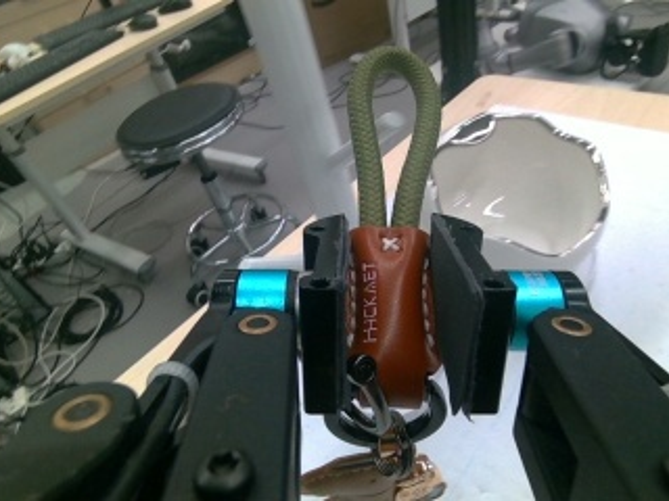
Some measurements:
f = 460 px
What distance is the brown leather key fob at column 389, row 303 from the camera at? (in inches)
Approximately 3.8 inches.
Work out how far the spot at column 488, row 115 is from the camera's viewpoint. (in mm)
About 316 millimeters.
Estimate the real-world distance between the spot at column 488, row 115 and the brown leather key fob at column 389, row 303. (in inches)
Looks like 10.3 inches.
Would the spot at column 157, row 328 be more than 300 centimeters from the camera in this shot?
No.
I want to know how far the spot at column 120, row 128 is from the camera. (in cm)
Around 110.0 centimeters.
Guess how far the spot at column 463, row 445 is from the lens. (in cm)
Estimated at 27.2 centimeters.
